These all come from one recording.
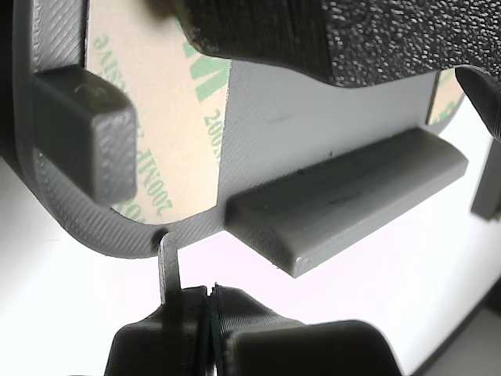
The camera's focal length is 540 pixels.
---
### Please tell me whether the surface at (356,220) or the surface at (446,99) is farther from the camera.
The surface at (446,99)

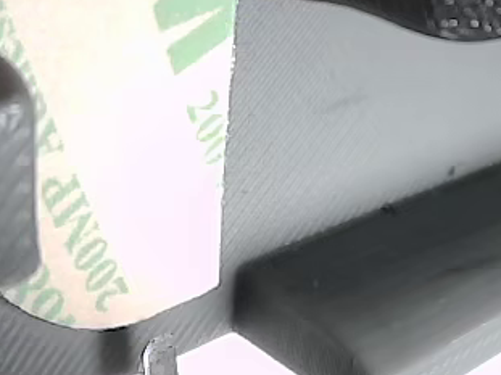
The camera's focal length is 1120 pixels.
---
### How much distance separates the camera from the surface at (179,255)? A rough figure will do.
About 11 cm

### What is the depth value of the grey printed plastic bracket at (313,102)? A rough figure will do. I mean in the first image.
About 12 cm

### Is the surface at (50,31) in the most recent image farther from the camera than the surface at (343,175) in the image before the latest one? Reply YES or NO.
NO

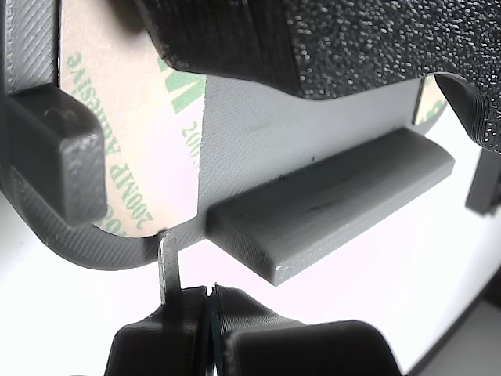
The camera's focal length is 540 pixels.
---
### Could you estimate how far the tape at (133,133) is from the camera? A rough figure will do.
About 9 cm

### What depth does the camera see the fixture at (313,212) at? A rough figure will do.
About 12 cm

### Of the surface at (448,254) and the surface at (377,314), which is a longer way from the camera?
The surface at (448,254)

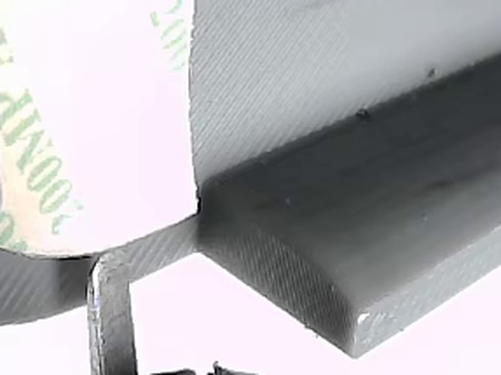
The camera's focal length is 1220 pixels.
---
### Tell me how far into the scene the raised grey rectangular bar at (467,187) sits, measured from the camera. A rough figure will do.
About 12 cm

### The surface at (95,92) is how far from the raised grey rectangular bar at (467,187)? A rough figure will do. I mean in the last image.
About 4 cm

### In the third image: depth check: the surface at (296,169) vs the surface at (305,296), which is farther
The surface at (305,296)

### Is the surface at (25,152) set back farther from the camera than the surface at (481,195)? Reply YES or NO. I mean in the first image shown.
NO

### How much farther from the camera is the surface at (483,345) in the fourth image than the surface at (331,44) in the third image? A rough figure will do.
27 cm

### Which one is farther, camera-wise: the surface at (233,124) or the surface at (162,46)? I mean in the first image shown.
The surface at (233,124)

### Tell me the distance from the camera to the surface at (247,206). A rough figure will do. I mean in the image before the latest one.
About 12 cm

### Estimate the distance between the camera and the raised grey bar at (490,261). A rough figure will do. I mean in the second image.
About 13 cm

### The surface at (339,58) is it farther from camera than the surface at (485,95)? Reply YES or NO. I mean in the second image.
NO

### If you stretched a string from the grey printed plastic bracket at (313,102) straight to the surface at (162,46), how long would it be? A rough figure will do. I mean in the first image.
About 5 cm

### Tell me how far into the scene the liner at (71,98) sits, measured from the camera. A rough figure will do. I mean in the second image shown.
About 9 cm

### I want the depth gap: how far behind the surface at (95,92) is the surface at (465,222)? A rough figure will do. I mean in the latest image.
About 2 cm

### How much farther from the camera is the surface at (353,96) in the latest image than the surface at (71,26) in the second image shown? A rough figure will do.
4 cm

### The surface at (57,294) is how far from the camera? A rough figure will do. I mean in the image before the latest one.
About 16 cm

